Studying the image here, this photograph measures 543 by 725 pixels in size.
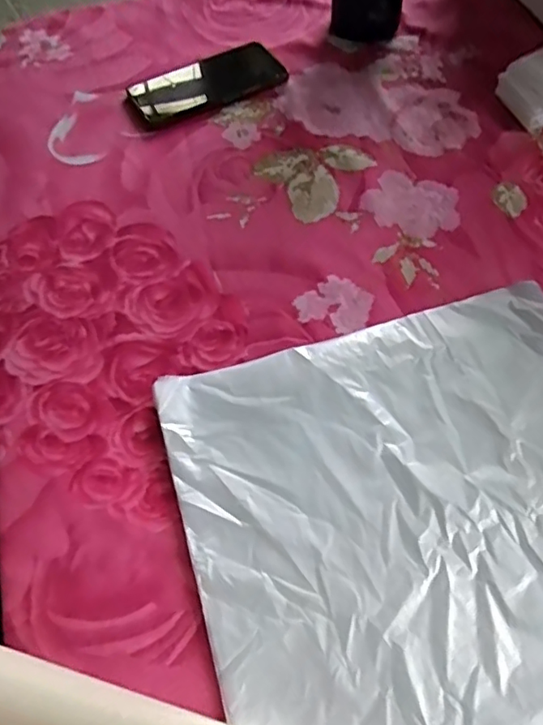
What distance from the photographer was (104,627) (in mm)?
350

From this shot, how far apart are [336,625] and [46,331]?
31.5 cm

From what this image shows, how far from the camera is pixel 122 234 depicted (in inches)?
20.30

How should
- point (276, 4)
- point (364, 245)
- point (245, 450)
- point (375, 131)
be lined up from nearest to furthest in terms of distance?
point (245, 450)
point (364, 245)
point (375, 131)
point (276, 4)

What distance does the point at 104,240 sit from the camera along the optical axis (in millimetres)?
513

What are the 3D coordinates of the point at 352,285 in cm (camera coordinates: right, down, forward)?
(6.8, -6.4, 47.6)

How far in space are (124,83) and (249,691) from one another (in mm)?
593

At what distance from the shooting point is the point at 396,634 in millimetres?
335

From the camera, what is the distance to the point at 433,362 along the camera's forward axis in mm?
425

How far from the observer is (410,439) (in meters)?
0.395

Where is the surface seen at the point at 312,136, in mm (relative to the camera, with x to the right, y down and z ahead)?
(40, -222, 564)

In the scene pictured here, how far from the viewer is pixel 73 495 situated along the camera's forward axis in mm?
396

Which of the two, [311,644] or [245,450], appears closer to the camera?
[311,644]

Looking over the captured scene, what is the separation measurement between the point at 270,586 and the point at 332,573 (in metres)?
0.039

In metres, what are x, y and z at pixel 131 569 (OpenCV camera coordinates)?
(-0.090, 0.133, 0.368)

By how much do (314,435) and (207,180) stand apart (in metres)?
0.276

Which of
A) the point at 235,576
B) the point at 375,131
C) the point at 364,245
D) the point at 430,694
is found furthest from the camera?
the point at 375,131

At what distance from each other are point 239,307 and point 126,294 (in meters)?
0.098

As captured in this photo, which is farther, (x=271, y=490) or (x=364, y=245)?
(x=364, y=245)

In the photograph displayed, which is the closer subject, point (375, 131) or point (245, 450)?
point (245, 450)

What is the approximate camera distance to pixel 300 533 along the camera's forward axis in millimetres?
371

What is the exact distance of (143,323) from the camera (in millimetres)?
464

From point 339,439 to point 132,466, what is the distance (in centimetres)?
14.8
